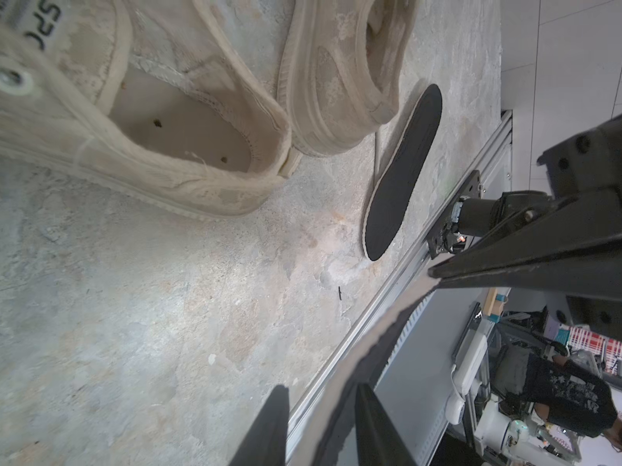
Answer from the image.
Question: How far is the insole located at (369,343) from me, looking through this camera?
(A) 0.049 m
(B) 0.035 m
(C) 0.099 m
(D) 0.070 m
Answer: (C) 0.099 m

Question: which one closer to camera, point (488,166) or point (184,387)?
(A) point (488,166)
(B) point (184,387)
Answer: (B) point (184,387)

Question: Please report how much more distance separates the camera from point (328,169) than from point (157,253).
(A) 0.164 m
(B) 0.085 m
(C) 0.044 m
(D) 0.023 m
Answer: (B) 0.085 m

